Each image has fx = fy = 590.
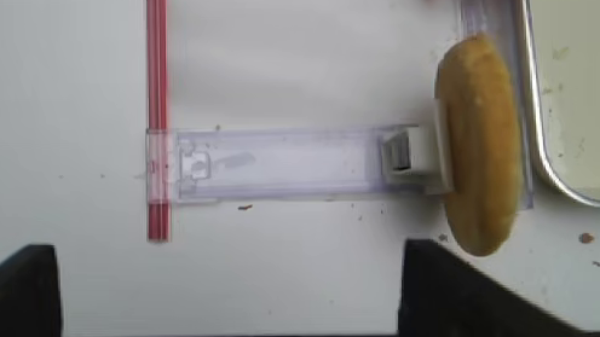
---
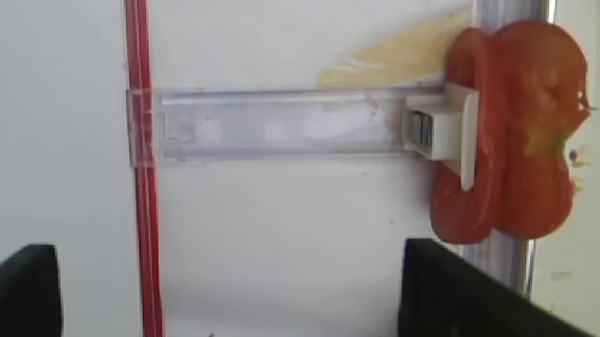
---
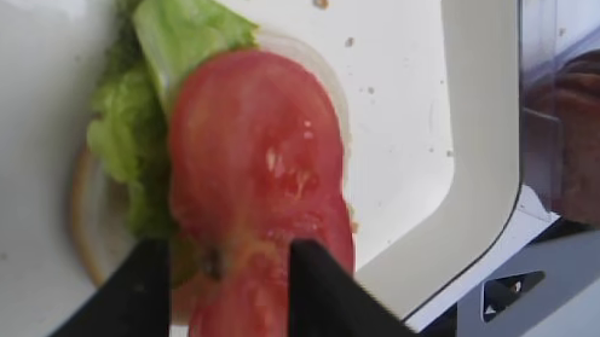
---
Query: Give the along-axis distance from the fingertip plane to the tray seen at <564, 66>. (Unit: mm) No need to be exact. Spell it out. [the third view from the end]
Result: One hundred ninety-eight millimetres.
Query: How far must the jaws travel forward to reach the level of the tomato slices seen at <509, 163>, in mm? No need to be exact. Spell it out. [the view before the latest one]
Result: One hundred twenty-nine millimetres.
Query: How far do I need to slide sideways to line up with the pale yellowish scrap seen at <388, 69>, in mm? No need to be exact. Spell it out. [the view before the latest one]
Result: Seventy-nine millimetres to the right.
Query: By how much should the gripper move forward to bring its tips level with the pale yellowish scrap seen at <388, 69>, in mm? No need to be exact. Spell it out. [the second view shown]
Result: One hundred seventy-seven millimetres.
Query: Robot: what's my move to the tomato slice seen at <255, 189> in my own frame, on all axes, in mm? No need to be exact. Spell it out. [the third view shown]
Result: Five millimetres to the right, fourteen millimetres up and fifteen millimetres forward.
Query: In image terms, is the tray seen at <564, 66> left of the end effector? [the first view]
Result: No.
